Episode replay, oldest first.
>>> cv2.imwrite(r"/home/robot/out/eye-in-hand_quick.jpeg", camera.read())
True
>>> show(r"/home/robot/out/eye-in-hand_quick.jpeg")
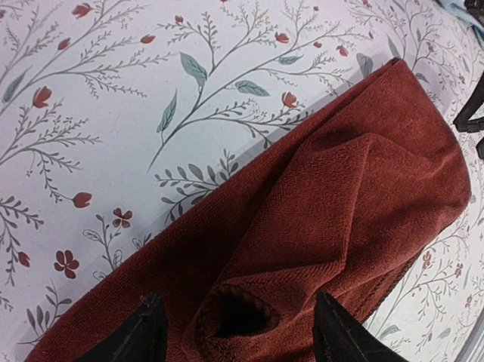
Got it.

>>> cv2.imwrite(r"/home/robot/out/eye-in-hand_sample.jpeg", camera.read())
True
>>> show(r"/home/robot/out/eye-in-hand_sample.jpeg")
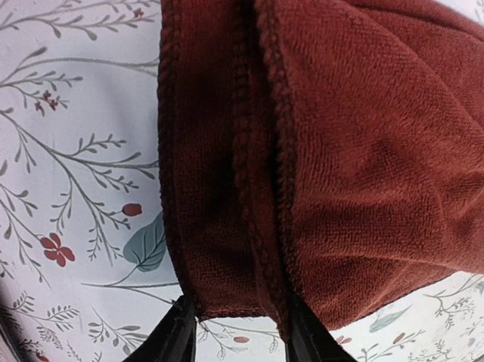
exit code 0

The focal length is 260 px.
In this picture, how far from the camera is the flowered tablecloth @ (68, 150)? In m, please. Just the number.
0.088
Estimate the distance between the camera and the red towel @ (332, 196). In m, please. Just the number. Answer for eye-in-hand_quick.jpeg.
0.134
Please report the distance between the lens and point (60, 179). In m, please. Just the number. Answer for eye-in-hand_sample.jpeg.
0.091
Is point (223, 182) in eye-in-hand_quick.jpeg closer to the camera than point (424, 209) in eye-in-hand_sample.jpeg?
nope
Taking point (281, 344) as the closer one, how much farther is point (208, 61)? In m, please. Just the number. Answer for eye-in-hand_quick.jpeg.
0.023
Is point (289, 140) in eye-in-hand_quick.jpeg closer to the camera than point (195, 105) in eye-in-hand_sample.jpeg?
nope
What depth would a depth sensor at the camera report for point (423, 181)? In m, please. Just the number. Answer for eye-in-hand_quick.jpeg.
0.170
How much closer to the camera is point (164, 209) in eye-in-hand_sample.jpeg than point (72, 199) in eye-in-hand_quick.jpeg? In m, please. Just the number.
0.030
